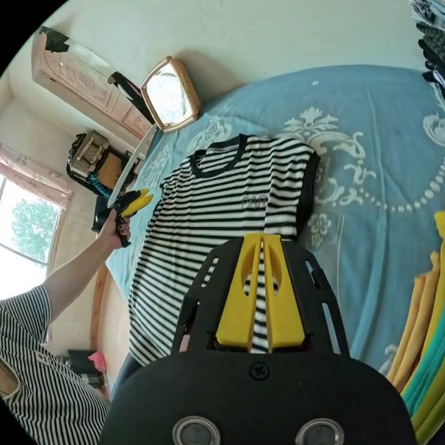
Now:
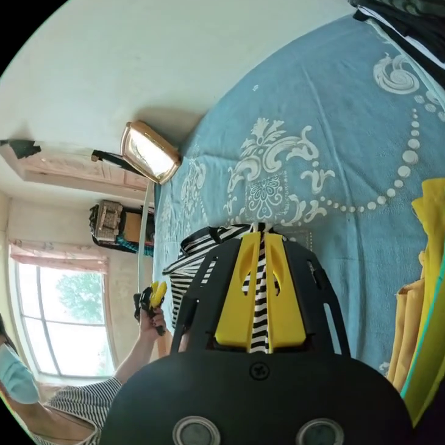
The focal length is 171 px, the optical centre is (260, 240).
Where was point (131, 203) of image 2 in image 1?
[118, 145]
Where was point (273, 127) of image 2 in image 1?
[325, 119]
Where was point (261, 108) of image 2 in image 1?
[317, 100]
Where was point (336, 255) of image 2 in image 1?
[365, 239]
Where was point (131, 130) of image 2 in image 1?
[168, 65]
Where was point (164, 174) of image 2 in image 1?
[173, 123]
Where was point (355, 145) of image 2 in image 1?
[396, 162]
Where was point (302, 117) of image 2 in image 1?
[356, 123]
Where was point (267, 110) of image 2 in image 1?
[322, 104]
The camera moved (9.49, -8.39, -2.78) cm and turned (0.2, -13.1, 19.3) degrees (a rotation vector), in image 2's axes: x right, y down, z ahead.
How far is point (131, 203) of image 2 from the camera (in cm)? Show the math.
In image 1: (118, 145)
Lens distortion: too large to triangulate
Estimated depth ≈ 199.5 cm
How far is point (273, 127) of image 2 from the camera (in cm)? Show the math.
In image 1: (325, 119)
Lens distortion: too large to triangulate
Estimated depth ≈ 32.9 cm
